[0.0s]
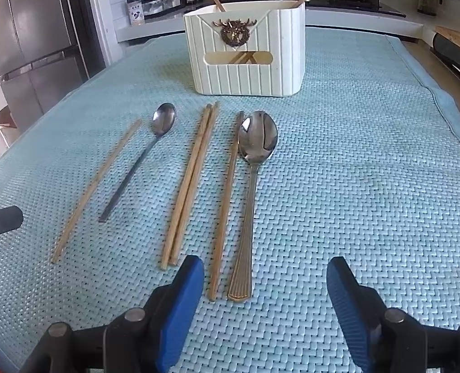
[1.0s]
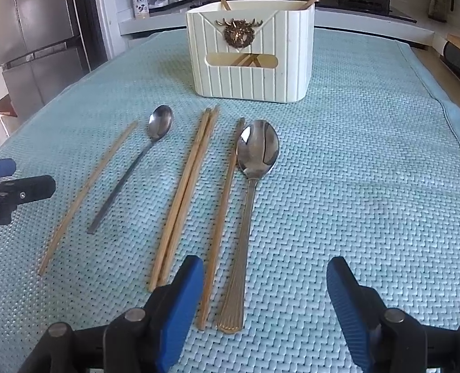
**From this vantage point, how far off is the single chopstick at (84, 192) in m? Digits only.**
0.263

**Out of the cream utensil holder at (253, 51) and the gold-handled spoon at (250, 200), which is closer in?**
gold-handled spoon

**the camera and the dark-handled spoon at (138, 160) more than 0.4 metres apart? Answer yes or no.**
No

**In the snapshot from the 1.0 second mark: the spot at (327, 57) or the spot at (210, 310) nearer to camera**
spot at (210, 310)

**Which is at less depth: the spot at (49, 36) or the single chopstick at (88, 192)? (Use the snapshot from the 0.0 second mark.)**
single chopstick at (88, 192)

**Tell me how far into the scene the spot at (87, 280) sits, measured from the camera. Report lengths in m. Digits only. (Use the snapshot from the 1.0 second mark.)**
0.186

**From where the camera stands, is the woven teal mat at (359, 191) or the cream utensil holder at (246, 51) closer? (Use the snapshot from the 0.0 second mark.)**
woven teal mat

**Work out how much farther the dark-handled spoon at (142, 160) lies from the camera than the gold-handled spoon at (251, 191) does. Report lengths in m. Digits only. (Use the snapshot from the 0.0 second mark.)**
0.058

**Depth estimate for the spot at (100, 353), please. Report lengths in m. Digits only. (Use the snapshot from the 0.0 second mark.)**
0.066

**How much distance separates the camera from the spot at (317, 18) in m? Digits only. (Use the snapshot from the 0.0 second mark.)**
0.656

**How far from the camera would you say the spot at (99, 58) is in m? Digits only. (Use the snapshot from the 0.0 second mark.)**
0.869

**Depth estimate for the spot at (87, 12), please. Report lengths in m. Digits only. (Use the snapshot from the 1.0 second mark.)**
0.741

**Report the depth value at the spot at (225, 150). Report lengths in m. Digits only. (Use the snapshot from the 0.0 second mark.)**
0.291

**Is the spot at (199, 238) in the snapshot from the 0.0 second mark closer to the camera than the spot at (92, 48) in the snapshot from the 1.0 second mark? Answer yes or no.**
Yes

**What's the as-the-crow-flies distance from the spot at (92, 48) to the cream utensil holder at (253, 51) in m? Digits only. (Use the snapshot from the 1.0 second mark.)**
0.839

